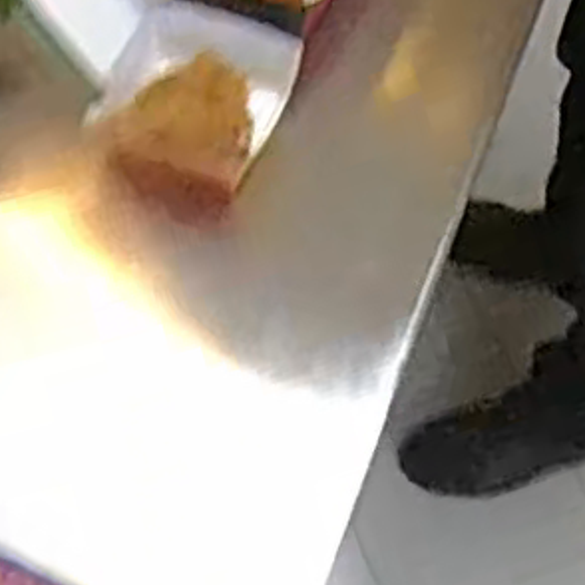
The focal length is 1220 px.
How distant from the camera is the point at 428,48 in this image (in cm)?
107.5

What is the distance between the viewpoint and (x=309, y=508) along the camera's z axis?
1026mm

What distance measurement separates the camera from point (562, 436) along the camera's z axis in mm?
1596

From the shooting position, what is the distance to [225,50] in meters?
0.814

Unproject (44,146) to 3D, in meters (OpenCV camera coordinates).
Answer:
(-0.176, -0.104, 0.861)

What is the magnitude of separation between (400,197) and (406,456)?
0.619 m

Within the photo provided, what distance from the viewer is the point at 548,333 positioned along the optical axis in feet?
5.209

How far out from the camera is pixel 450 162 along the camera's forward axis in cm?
108.9

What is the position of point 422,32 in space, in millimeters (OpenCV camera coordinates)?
(115, -229, 1067)

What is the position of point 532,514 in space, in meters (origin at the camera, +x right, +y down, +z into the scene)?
(0.307, 0.282, 1.606)

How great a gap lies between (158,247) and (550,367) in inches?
31.06

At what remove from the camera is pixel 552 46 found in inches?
58.12

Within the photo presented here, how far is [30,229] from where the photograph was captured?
0.903 metres

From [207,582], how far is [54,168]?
0.343 m

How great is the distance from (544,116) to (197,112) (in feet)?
2.735

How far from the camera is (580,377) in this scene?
159.1cm
